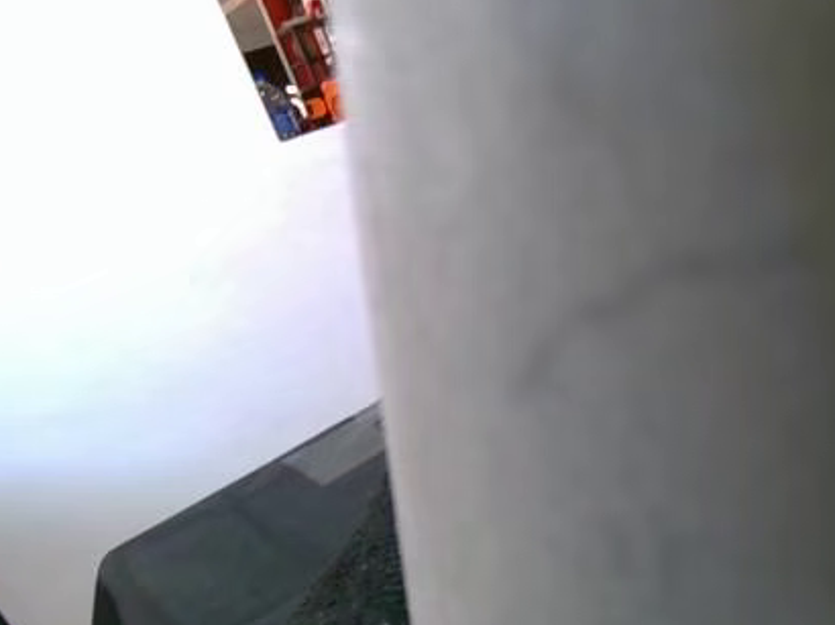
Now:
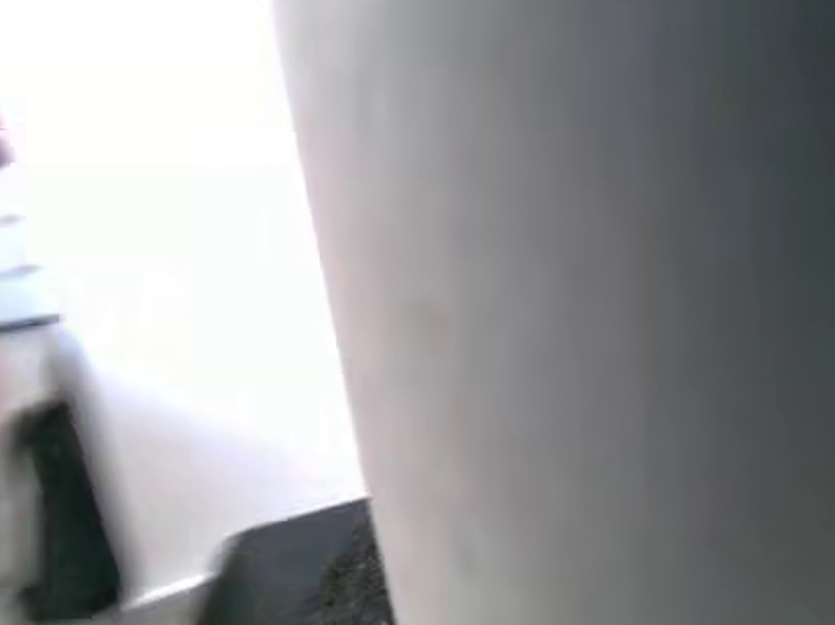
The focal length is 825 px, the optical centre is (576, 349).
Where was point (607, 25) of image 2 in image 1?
out of view
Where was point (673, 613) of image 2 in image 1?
out of view
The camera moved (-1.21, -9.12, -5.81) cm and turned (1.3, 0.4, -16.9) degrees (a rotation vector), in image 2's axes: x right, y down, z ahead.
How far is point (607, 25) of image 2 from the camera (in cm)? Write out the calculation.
Same point in image 1: out of view, so can't triangulate
Depth ≈ 4.4 cm
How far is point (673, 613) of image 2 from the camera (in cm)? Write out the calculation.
Same point in image 1: out of view, so can't triangulate
Depth ≈ 5.7 cm
